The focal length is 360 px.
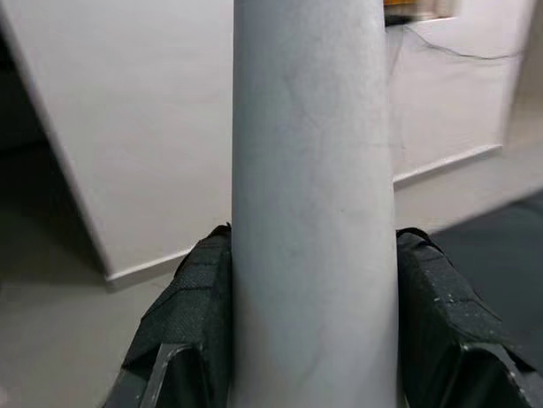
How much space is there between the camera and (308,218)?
71 mm

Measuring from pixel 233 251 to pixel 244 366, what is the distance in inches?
0.95

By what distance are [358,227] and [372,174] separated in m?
0.011

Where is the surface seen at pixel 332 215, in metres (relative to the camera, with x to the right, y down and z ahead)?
(0.012, 0.002, 0.071)

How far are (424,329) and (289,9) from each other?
6.7cm

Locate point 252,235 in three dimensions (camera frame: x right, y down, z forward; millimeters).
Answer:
(-4, 7, 75)

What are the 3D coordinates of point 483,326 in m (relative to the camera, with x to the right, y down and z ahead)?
(0.036, 0.021, 0.060)

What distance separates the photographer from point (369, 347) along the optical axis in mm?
71

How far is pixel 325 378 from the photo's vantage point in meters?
0.070

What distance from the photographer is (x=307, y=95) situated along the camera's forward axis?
70 mm

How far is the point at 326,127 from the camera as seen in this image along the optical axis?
7.0 centimetres

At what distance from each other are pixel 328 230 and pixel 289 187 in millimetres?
11

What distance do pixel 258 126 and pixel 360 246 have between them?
0.032m

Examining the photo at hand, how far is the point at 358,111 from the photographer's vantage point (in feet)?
0.235

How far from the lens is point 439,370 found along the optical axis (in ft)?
0.204

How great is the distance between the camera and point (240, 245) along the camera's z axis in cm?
7.8

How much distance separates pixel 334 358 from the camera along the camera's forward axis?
0.230ft

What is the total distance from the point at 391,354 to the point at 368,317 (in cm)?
1.0
